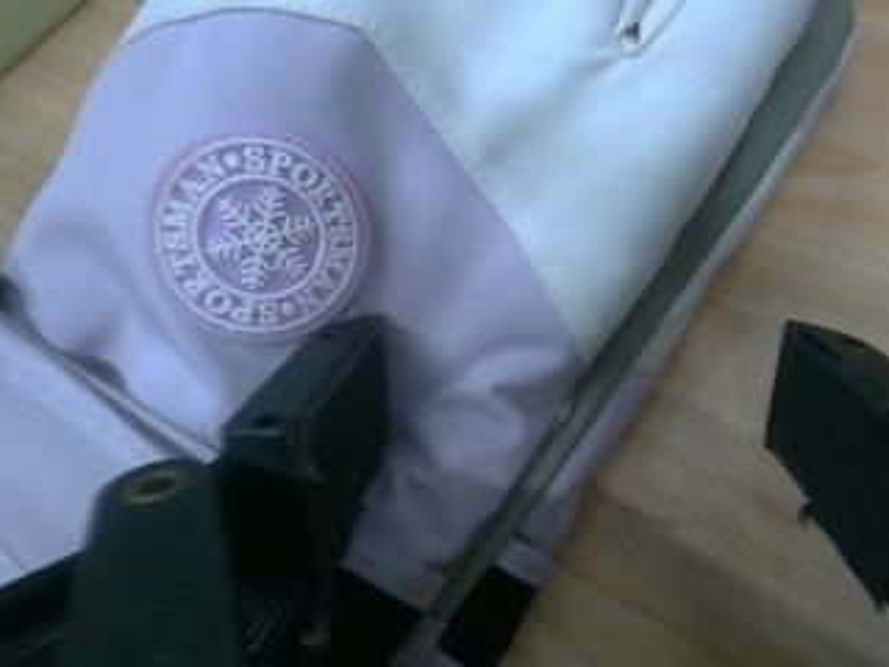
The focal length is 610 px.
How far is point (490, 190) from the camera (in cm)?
10.6
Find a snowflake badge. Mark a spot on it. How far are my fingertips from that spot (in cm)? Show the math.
Where the fingertips would meet: pixel (565, 379), depth ≈ 11.2 cm
Snowflake badge: pixel (259, 237), depth ≈ 10.3 cm
Ahead = object depth − fingertip depth = 10.3 − 11.2 = -0.9 cm
Right of the fingertips ≈ -5.3 cm
Down from the fingertips ≈ -2.5 cm
Straight-line distance = √(ahead² + right² + down²) = √((-0.9)² + (-5.3)² + (-2.5)²) = 5.9 cm
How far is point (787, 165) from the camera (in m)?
0.14
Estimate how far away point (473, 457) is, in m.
0.10
